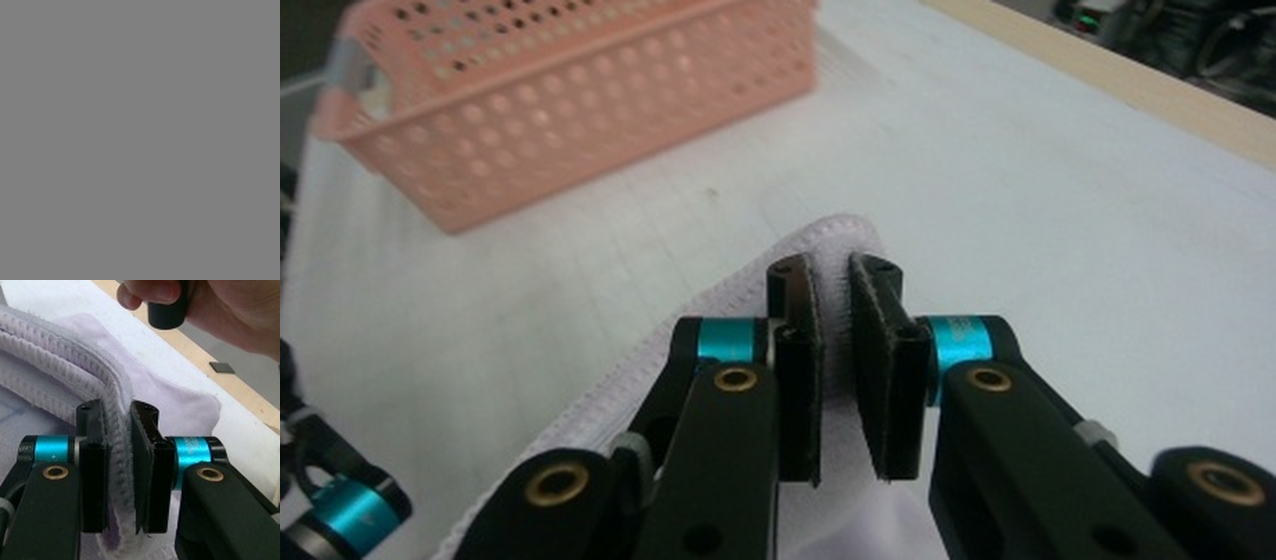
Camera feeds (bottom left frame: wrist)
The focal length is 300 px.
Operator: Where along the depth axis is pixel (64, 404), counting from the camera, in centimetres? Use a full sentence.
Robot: The z-distance from the camera to pixel (64, 404) is 10 cm.
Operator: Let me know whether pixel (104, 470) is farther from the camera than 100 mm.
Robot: no
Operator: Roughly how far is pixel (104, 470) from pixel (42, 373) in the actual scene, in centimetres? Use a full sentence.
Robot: Taking depth into account, pixel (104, 470) and pixel (42, 373) are 5 cm apart.
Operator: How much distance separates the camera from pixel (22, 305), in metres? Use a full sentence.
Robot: In camera coordinates, pixel (22, 305) has a depth of 0.30 m.
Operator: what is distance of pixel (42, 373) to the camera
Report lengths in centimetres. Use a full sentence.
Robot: The z-distance from the camera to pixel (42, 373) is 10 cm.
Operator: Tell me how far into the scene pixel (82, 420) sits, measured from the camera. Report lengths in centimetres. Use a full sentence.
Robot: From the viewpoint of this photo, pixel (82, 420) is 9 cm away.
